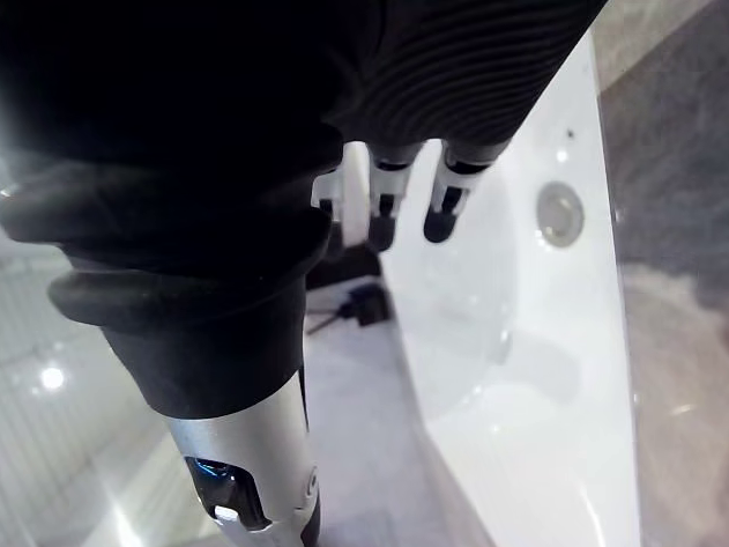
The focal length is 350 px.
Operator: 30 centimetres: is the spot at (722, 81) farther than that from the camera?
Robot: No.
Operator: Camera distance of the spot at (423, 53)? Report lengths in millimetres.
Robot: 71 millimetres.
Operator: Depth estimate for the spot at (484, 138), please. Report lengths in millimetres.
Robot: 107 millimetres.
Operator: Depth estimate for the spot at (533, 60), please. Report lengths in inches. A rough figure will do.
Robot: 3 inches.
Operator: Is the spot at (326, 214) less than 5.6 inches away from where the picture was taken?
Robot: Yes.
